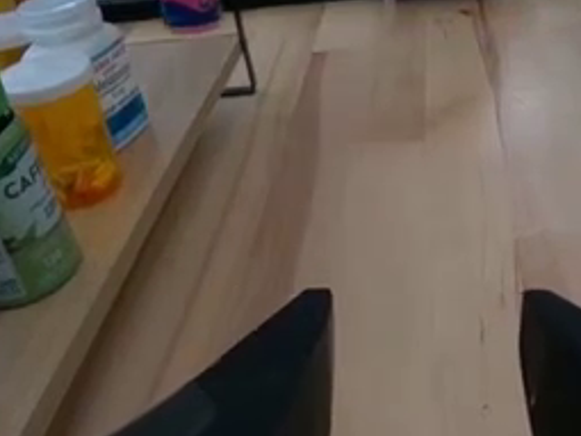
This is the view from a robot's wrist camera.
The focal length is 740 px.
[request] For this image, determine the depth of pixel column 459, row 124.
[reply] Around 462 millimeters.
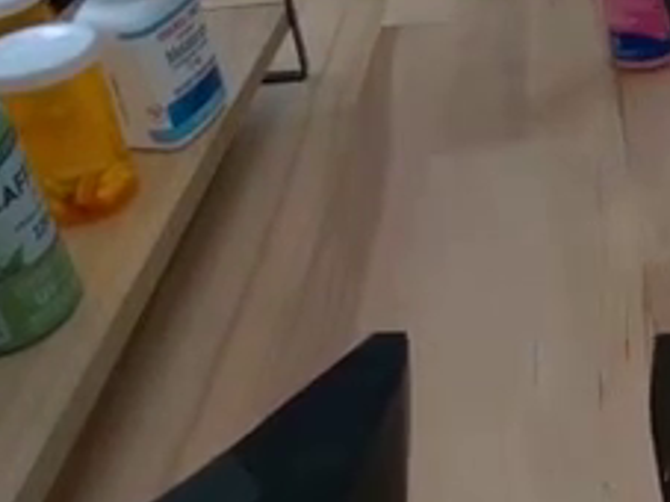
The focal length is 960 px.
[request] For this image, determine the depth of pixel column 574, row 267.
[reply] Around 370 millimeters.
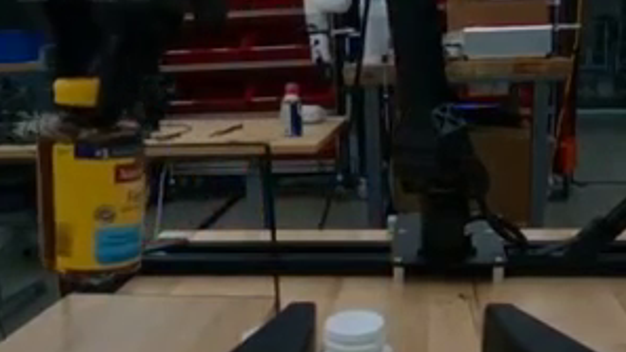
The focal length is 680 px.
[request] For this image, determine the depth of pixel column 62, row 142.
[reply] Around 458 millimeters.
